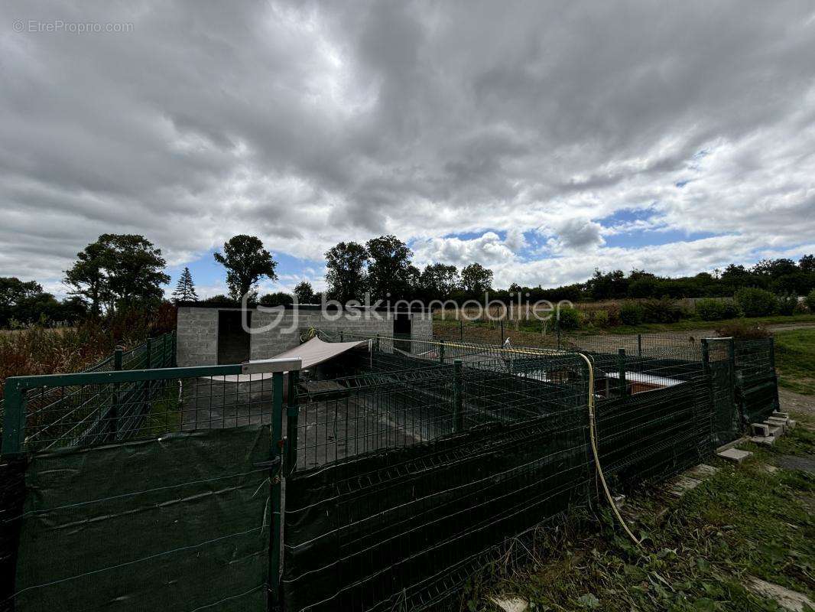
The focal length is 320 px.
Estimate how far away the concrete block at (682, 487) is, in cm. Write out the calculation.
Endpoints: (670, 494), (696, 478)
Physical span ≈ 31.1 cm
Span in the image = √((696 − 670)² + (494 − 478)²) = 31 px
Distance from the camera = focal length × physical span / span in the image = 320 × 31.1 / 31 = 321.0 cm
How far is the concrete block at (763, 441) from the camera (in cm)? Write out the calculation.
Endpoints: (750, 441), (775, 440)
Physical span ≈ 34.5 cm
Span in the image = √((775 − 750)² + (441 − 440)²) = 25 px
Distance from the camera = focal length × physical span / span in the image = 320 × 34.5 / 25 = 441.6 cm
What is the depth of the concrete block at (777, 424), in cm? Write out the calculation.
Endpoints: (763, 422), (792, 422)
Physical span ≈ 44.8 cm
Span in the image = 792 − 763 = 29 px
Distance from the camera = focal length × physical span / span in the image = 320 × 44.8 / 29 = 494.3 cm
